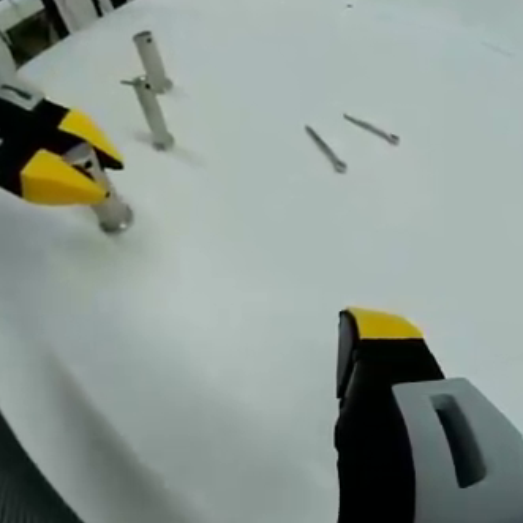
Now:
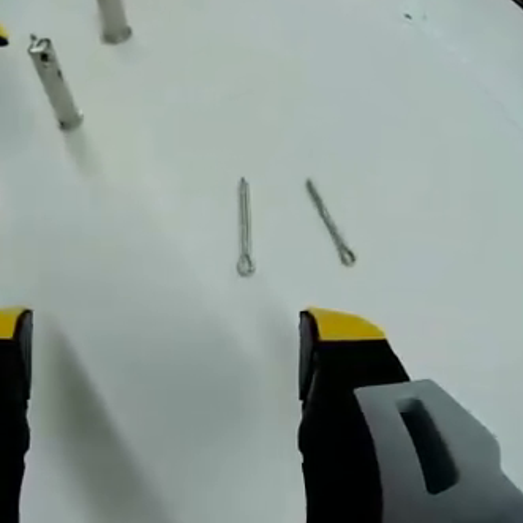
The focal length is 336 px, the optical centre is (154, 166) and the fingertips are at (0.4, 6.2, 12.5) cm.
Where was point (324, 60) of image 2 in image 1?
[311, 53]
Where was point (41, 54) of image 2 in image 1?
[145, 83]
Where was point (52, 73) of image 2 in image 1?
[151, 101]
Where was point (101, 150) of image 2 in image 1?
[200, 152]
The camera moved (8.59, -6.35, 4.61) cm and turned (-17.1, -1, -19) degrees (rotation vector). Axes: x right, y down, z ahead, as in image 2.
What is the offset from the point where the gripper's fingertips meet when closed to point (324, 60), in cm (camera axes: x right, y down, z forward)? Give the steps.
Same point in image 1: (311, 53)
Lens distortion: too large to triangulate
Depth by eye ≈ 22.7 cm
Right of the camera ≈ 13.1 cm
Down from the camera ≈ -8.2 cm
From the fingertips = (right, down, depth) − fingertips = (13.1, -8.2, 22.7) − (0.4, 6.2, 12.5) = (12.7, -14.4, 10.2) cm
Would closing now pinch that exact spot? no
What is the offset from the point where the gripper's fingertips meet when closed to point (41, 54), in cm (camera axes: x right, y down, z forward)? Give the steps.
Same point in image 1: (145, 83)
Lens distortion: large, but it mostly cancels out here
Without the rotation = (145, 83) rotated by (17.1, 1, 19) degrees = (199, -31)
Parallax in x = 199 − 41 = 158 px
Pixels from centre = 199 − 154 = 45 px
Depth = (focal length × move right − pixels from centre × move ahead) ÷ parallax = (336 × 8.59 − 45 × 4.61) ÷ 158 = (2886.24 − 207.45) ÷ 158 = 2678.79 ÷ 158 = 17.0 cm
Right of the camera ≈ -6.2 cm
Down from the camera ≈ -6.2 cm
From the fingertips = (right, down, depth) − fingertips = (-6.2, -6.2, 17.0) − (0.4, 6.2, 12.5) = (-6.6, -12.4, 4.5) cm
Would closing now pinch that exact spot? no
